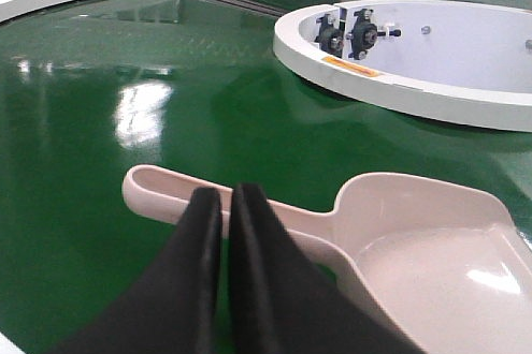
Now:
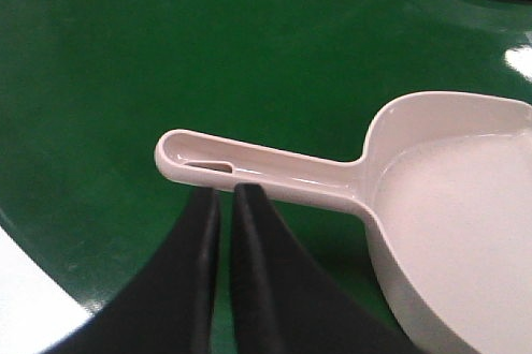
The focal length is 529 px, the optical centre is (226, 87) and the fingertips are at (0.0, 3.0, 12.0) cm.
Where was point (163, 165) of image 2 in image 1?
[130, 191]
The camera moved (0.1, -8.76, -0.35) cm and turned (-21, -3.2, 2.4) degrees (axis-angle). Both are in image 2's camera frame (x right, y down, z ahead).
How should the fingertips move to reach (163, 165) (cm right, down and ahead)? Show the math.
In image 1: (130, 191)
Lens distortion: small
Without the rotation = (130, 191) rotated by (21, 3.2, -2.4) degrees = (161, -2)
Parallax in y = -2 - 165 = -167 px
Pixels from centre = -2 - 87 = -89 px
Depth = (focal length × move down - pixels from centre × move ahead) / parallax = (529 × (-8.76) - (-89) × (-0.35)) / (-167) = (-4634.04 - 31.15) / (-167) = -4665.19 / (-167) = 27.9 cm
Right of the camera = (x - centre x) × depth / focal length = (163 - 226) × 27.9 / 529 = -3.3 cm
Down from the camera = (y - centre y) × depth / focal length = (165 - 87) × 27.9 / 529 = 4.1 cm
Offset = (right, down, depth) - fingertips = (-3.3, 4.1, 27.9) - (0.0, 3.0, 12.0) = (-3.3, 1.1, 15.9) cm
Between the fingers? no
